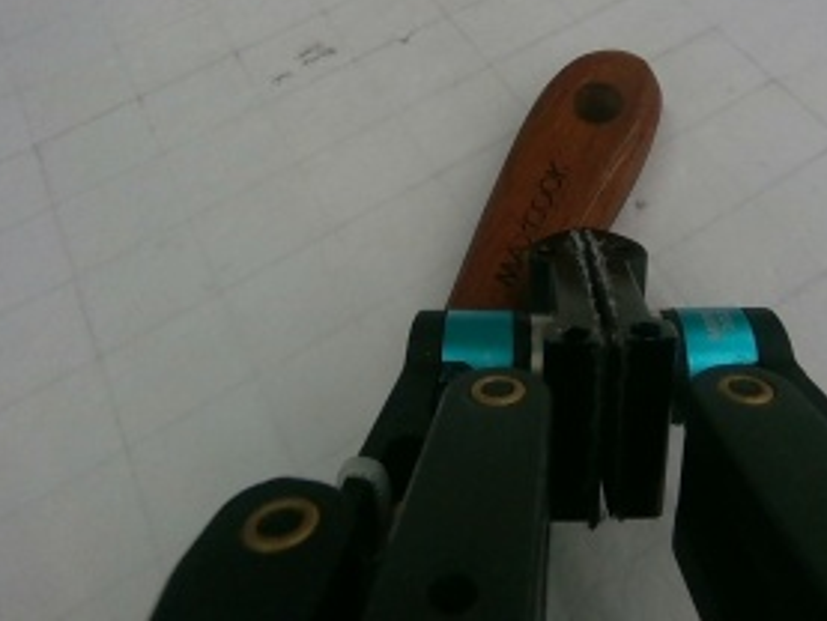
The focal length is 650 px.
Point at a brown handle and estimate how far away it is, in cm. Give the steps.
Position in the image: (586, 135)
Edges: (504, 162), (614, 216)
Size in the image = √((614 - 504)² + (216 - 162)²) = 123 px
True size ≈ 1.9 cm
Distance from the camera = focal length · true size / size in the image = 650 · 1.9 / 123 = 10.0 cm
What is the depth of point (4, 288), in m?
0.127
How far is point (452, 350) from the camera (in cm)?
7.7
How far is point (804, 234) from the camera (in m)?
0.120
